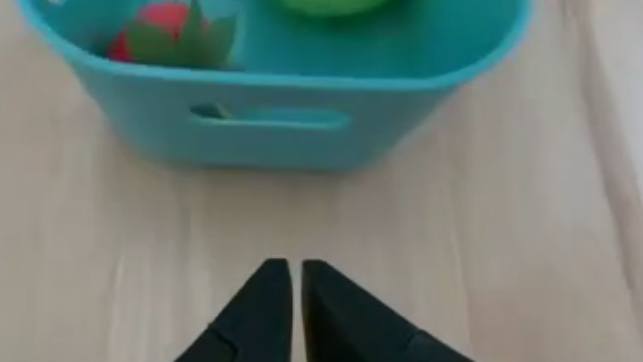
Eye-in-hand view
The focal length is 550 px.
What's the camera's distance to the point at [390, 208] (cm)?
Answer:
15.5 centimeters.
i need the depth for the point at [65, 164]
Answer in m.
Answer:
0.145 meters.
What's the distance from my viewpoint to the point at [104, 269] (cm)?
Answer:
13.6 centimeters.
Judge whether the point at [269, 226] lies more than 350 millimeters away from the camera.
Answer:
No.
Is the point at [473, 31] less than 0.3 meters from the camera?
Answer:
Yes.
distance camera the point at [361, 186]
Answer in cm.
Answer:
15.7 centimeters.
